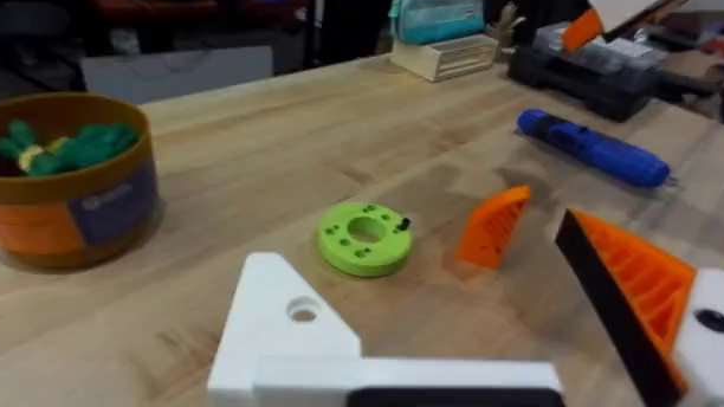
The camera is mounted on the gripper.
Along the camera's viewing axis, how much farther is the spot at (341, 129) than the spot at (514, 246)?
(1) 16 centimetres
(2) 9 centimetres
Answer: (1) 16 centimetres
The spot at (380, 260) is how far from the camera?
(1) 13 centimetres
(2) 38 centimetres
(3) 26 centimetres
(4) 18 centimetres
Answer: (2) 38 centimetres
which one is more distant the spot at (329, 180) or the spot at (44, 240)
(1) the spot at (329, 180)
(2) the spot at (44, 240)
Answer: (1) the spot at (329, 180)
